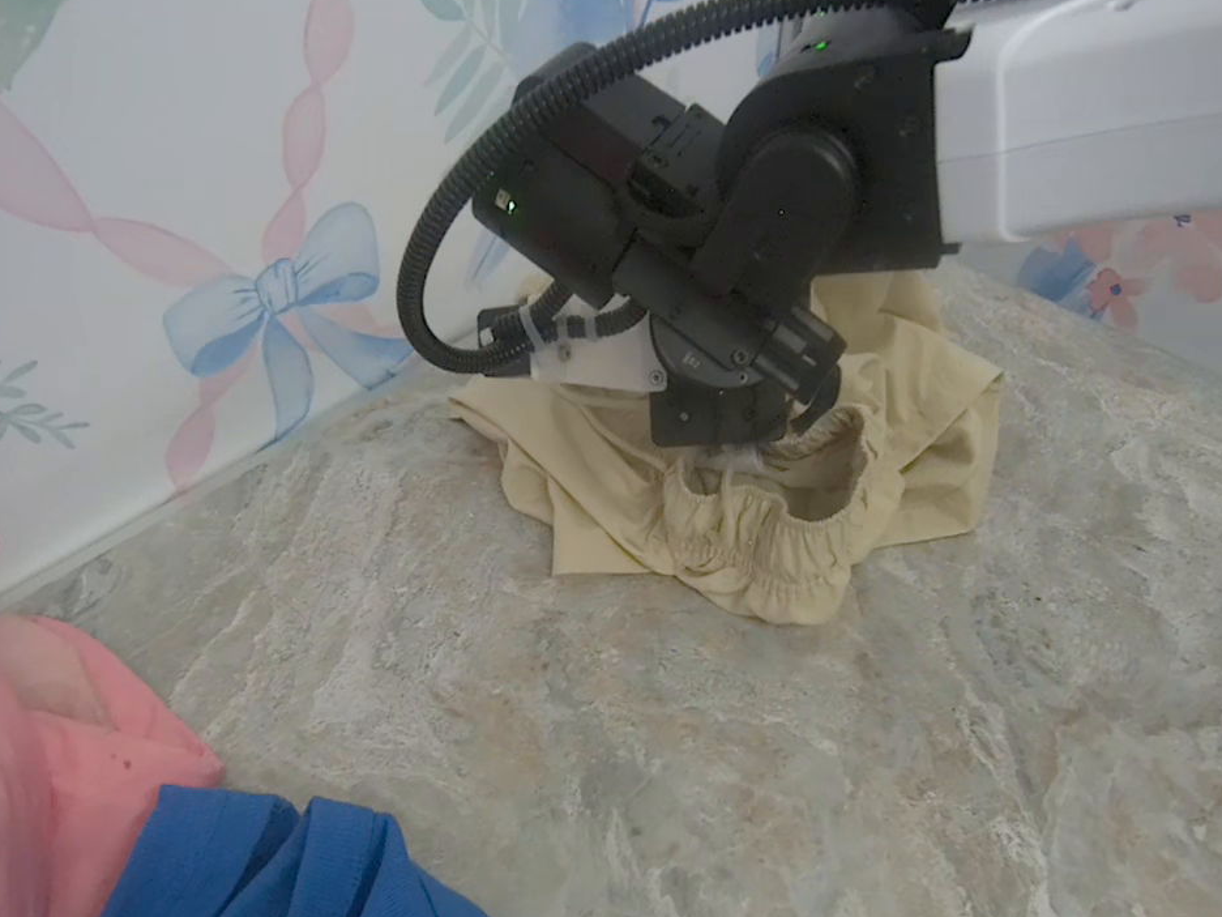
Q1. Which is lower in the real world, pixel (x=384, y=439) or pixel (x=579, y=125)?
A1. Pixel (x=384, y=439) is lower.

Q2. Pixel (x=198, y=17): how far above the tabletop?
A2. Its height is 0.215 m.

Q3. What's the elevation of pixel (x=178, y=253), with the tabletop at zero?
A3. Its height is 0.115 m.

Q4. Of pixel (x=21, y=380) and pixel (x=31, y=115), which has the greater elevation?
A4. Pixel (x=31, y=115) is higher.

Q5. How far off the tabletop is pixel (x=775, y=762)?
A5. It's 0.000 m up.

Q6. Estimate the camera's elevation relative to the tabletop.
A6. The camera is at 0.368 m.

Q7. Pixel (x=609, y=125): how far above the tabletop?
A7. It's 0.243 m up.

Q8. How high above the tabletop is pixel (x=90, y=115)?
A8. Its height is 0.189 m.

